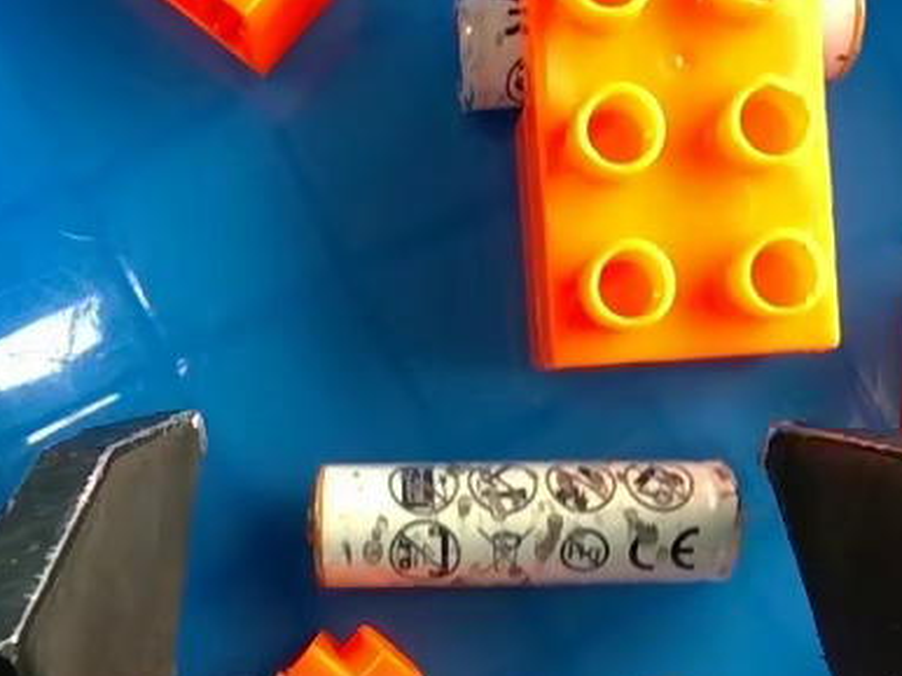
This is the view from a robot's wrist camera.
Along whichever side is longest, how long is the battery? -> Approximately 2 in
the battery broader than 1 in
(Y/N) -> N
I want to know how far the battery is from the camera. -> Approximately 4 in
